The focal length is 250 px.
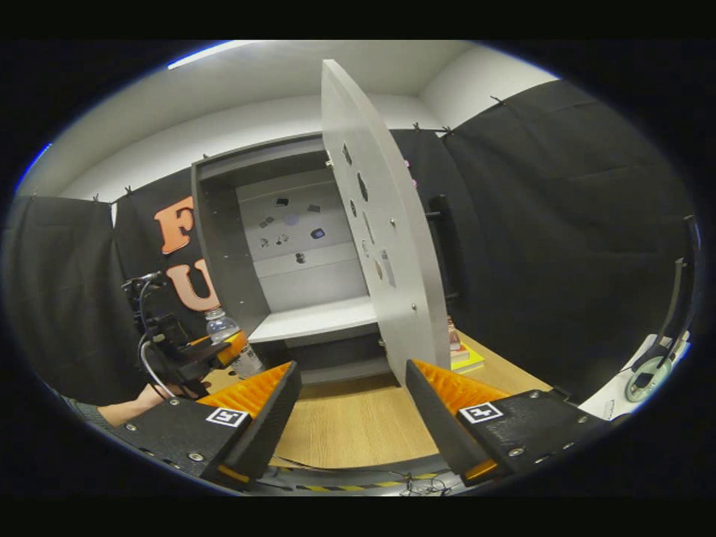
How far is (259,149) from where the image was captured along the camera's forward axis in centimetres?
55.6

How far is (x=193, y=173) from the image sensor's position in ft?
1.625

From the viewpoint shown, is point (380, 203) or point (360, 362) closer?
point (380, 203)

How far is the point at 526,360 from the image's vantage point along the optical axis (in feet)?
3.455

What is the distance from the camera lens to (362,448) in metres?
0.452

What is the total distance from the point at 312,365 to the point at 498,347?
115.2 cm

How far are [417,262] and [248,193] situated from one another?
867 millimetres

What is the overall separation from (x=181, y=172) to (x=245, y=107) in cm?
106.8

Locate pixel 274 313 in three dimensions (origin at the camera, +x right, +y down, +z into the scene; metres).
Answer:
(-0.318, 0.194, 0.846)

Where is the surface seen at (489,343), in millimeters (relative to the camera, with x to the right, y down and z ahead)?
(828, 522, 1249)

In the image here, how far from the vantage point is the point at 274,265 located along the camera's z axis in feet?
2.844

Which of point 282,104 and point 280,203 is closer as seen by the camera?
point 280,203

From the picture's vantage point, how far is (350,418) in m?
0.592

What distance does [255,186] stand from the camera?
0.833m

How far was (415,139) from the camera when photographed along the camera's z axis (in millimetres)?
1180

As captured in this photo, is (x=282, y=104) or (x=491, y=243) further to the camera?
(x=282, y=104)

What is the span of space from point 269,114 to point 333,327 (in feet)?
6.529

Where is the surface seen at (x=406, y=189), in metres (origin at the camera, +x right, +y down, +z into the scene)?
(0.041, -0.075, 0.186)

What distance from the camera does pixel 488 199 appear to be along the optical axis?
3.697ft

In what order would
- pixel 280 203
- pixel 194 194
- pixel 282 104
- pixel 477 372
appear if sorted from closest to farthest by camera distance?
pixel 194 194, pixel 477 372, pixel 280 203, pixel 282 104

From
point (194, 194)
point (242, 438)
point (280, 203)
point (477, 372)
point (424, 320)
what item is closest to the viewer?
point (242, 438)

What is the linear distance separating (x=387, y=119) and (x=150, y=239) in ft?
7.339

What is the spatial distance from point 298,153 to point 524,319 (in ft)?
4.551
